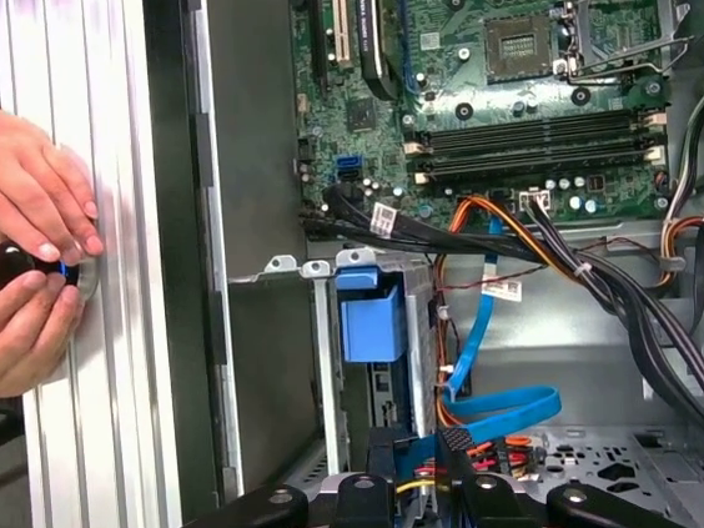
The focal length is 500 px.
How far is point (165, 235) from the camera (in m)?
0.211
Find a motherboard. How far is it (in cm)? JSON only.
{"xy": [457, 76], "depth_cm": 34.0}
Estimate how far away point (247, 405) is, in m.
0.260
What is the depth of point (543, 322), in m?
0.348
